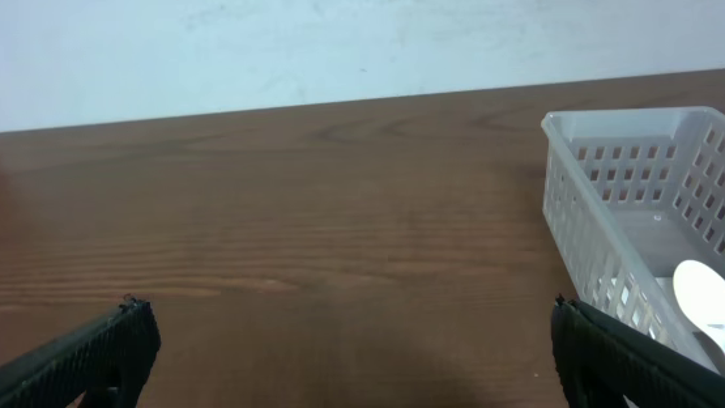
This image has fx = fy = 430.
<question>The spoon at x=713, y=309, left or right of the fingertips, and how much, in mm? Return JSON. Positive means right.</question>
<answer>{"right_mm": 233}</answer>
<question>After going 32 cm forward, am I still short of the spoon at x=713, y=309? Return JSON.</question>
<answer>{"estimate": false}</answer>
